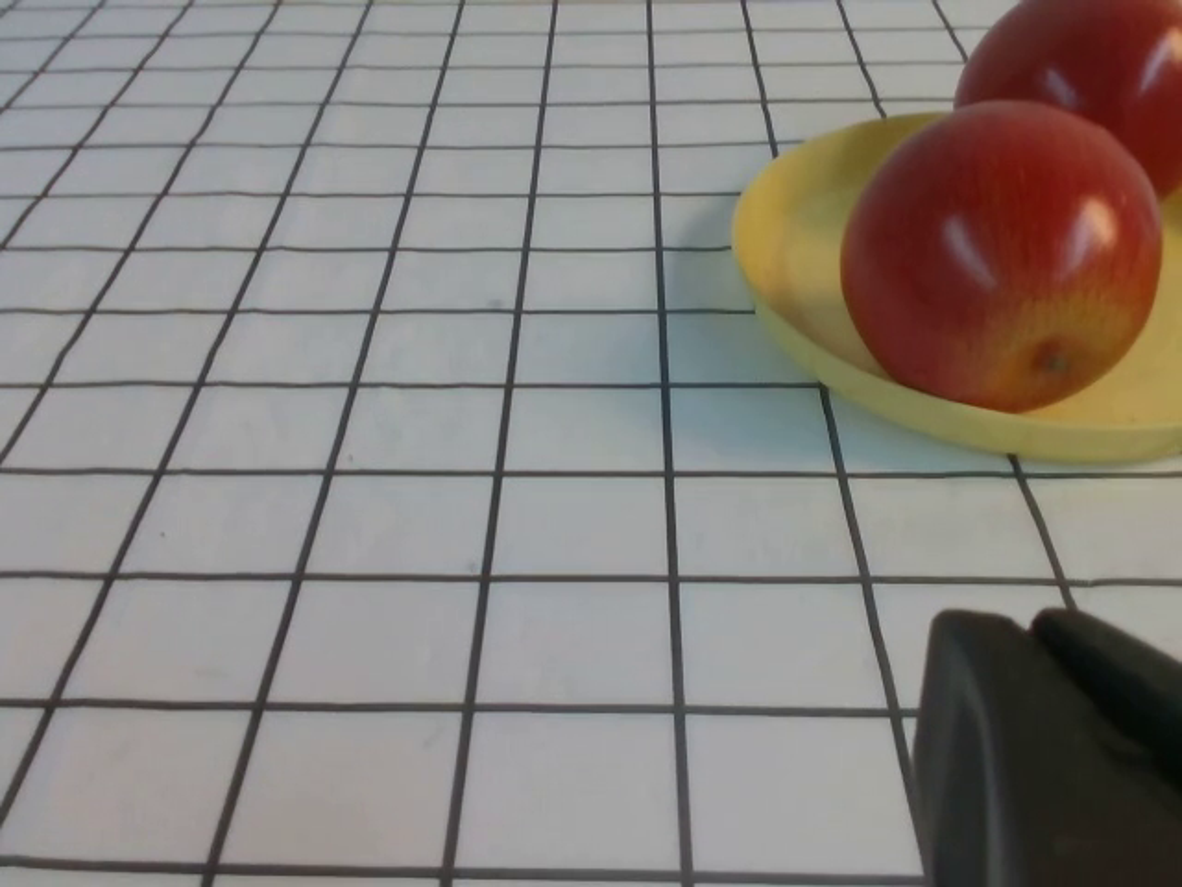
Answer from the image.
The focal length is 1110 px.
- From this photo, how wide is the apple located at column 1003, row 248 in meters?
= 0.08
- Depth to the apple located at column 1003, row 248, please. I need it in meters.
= 0.27
